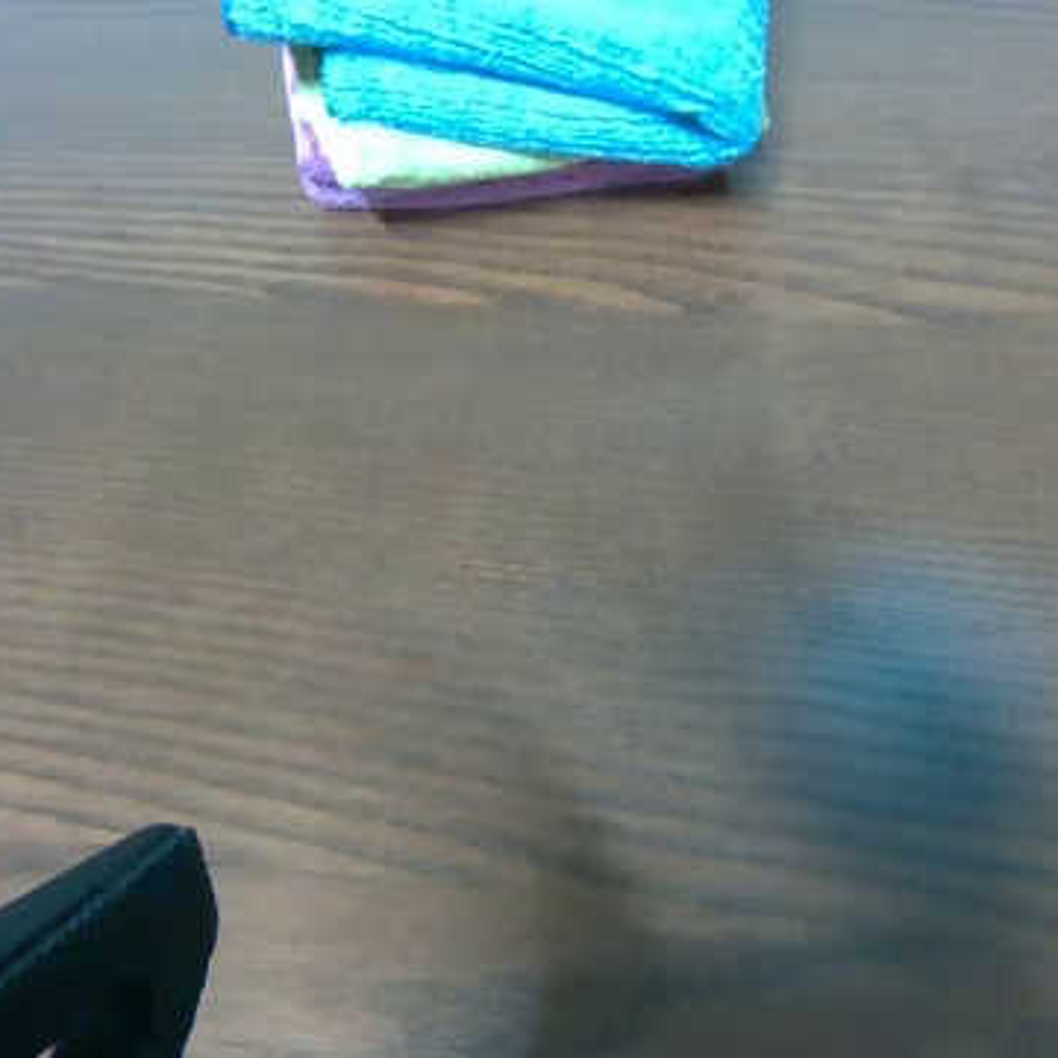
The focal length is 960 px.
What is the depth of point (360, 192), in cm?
31.5
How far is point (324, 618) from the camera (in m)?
0.24
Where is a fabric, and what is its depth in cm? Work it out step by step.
Pixel: (583, 77)
Opposite edges: (324, 83), (762, 83)
Size in pixels = 762 - 324 = 438 px
Real size: about 13.2 cm
Depth = focal length * real size / size in pixels = 960 * 13.2 / 438 = 28.9 cm
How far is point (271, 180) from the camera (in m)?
0.35
